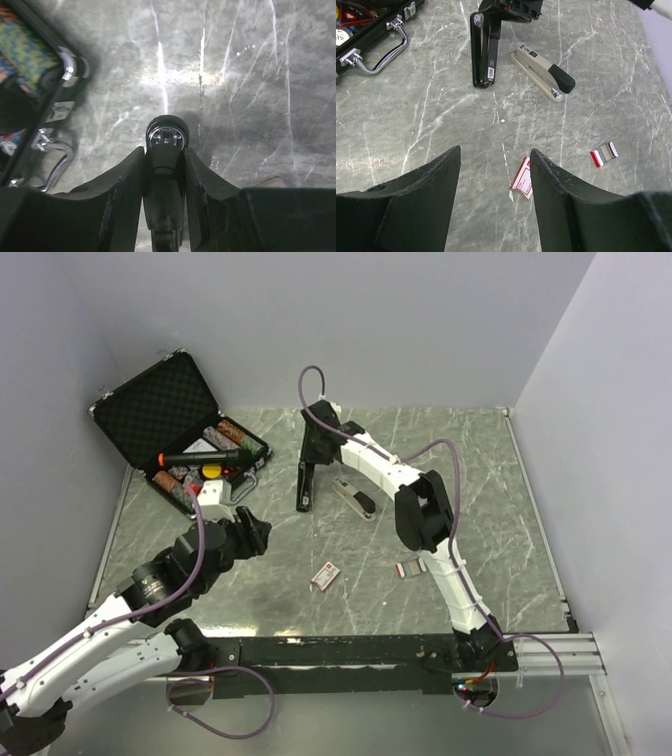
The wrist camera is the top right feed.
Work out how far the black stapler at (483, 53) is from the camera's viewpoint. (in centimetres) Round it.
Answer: 38
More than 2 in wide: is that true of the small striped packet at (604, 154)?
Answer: No
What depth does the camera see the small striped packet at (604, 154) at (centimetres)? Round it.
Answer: 48
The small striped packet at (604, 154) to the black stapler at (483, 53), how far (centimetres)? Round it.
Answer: 35
